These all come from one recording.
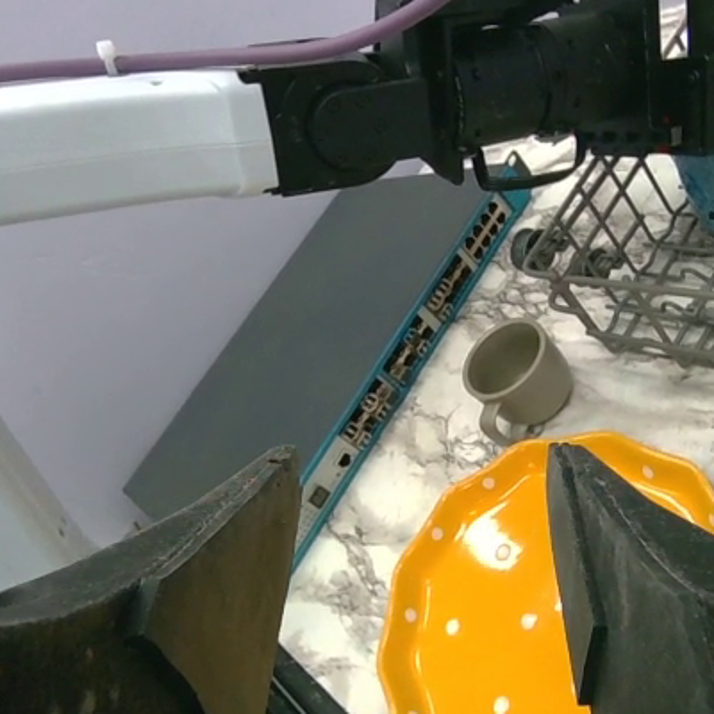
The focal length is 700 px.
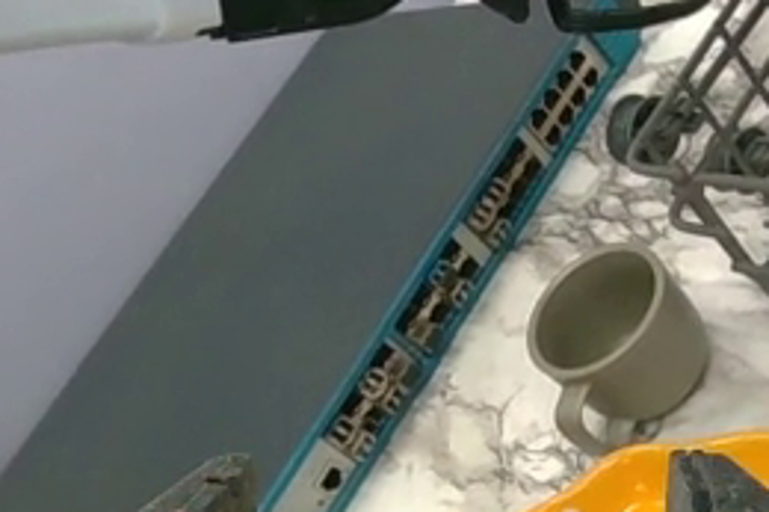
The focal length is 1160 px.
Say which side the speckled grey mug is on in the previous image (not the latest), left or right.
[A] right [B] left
A
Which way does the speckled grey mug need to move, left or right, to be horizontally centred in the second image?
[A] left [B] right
A
